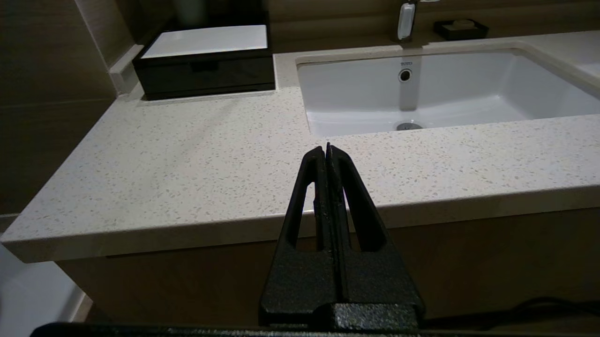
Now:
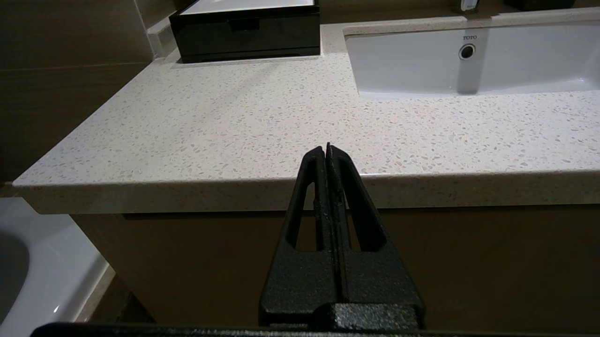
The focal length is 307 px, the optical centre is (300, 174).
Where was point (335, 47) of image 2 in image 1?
[289, 80]
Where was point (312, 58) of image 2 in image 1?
[268, 93]
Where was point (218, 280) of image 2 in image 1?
[196, 302]
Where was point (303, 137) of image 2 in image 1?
[264, 177]
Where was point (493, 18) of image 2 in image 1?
[424, 47]
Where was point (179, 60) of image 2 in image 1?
[143, 96]
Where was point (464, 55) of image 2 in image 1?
[403, 78]
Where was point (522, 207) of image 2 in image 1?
[440, 224]
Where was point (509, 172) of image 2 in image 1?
[424, 202]
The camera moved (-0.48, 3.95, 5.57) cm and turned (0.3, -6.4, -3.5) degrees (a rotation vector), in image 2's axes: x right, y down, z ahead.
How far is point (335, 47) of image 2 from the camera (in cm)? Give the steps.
Same point in image 1: (289, 80)
Lens distortion: small
Corrected for the turn = (289, 80) rotated by (-0.3, 6.4, 3.5) degrees = (329, 82)
Disparity in y = 82 − 47 = 35 px
Pixels from centre = 82 − 174 = -92 px
Depth = (focal length × move down − pixels from centre × move ahead) / disparity = (307 × 3.95 − (-92) × 5.57) / 35 = (1212.65 − (-512.44)) / 35 = 1725.09 / 35 = 49.3 cm
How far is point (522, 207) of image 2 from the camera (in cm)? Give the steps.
Same point in image 1: (440, 224)
Lens distortion: small
Corrected for the turn = (440, 224) rotated by (-0.3, 6.4, 3.5) degrees = (480, 239)
Disparity in x = 480 − 522 = -42 px
Pixels from centre = 480 − 300 = 180 px
Depth = (focal length × move right − pixels from centre × move ahead) / disparity = (307 × (-0.48) − 180 × 5.57) / (-42) = (-147.36 − 1002.6) / (-42) = -1149.96 / (-42) = 27.4 cm
